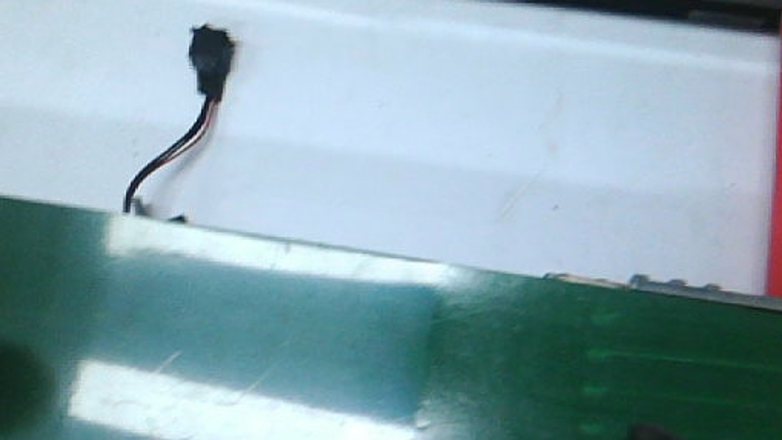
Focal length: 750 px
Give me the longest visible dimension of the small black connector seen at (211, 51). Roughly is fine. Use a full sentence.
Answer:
A ruler laid along the small black connector seen at (211, 51) would read about 0.04 meters.
